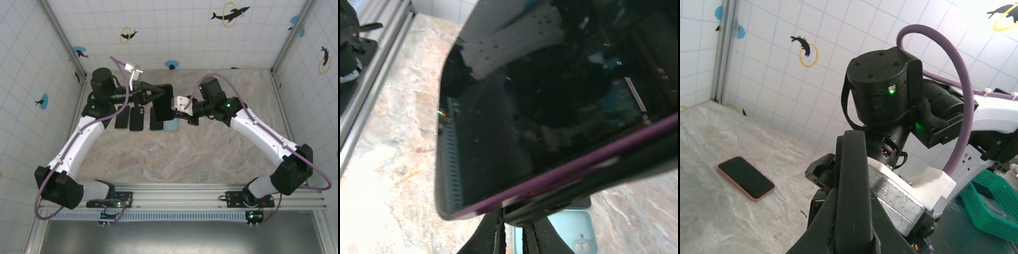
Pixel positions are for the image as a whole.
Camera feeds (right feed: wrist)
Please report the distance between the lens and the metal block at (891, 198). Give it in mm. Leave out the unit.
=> 142
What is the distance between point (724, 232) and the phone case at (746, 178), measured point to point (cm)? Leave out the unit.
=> 14.5
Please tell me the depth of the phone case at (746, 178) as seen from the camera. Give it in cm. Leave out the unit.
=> 54.1
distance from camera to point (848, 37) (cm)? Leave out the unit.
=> 68.8
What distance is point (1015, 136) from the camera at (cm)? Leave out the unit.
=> 38.0
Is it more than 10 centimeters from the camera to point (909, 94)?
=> yep
